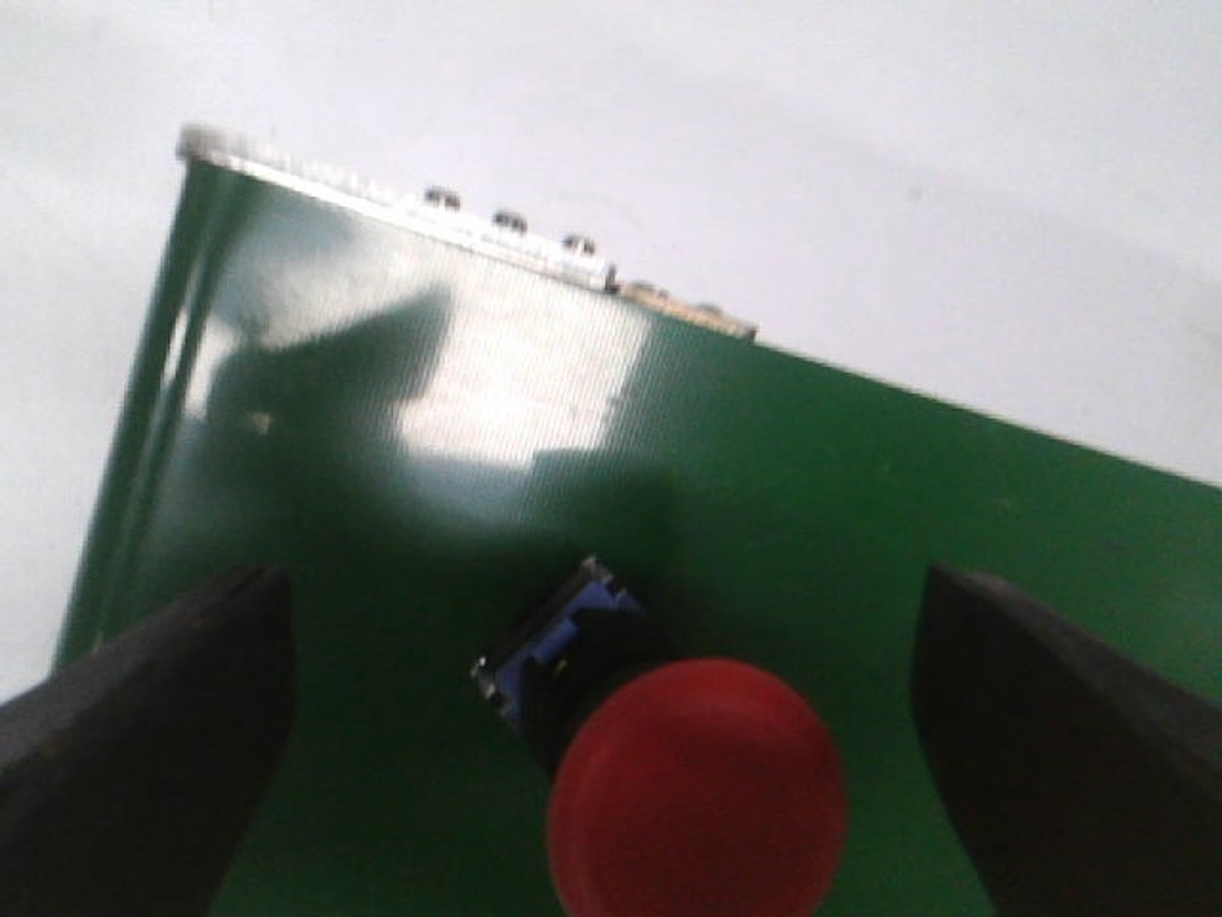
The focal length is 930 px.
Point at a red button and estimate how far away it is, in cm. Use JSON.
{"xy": [701, 803], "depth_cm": 10.1}
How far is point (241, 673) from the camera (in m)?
0.090
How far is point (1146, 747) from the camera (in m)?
0.071
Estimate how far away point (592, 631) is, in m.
0.165
